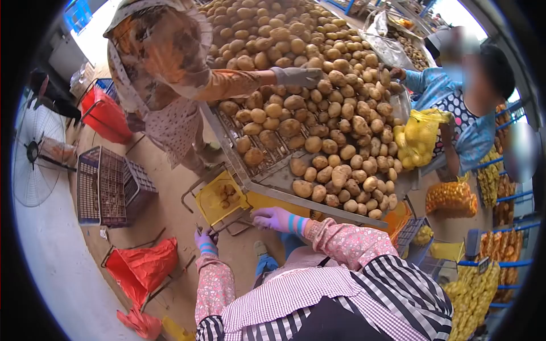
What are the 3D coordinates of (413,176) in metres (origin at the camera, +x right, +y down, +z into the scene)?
(0.628, 0.021, 0.649)

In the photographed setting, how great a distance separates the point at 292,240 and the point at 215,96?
34.38 inches

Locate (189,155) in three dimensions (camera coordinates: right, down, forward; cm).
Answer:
(-48.5, -8.5, 85.0)

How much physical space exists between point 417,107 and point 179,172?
161.4cm

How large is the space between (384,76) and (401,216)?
2.229 feet

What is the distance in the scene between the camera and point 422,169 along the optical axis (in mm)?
666

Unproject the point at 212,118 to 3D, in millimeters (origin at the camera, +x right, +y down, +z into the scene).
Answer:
(-228, -180, 543)

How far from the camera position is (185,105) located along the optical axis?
52.1cm

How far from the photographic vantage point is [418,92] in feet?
1.902

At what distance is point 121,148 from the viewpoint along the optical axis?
3.479ft

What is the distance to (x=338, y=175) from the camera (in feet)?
1.800

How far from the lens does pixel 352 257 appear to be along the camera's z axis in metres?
0.363

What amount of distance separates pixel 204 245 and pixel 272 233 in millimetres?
899

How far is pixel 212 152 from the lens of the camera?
1302mm

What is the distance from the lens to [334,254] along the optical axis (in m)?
0.406

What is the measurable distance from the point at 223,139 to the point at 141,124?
297 millimetres

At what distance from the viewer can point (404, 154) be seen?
1.994 feet

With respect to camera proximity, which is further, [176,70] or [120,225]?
[120,225]

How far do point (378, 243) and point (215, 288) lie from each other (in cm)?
39.5
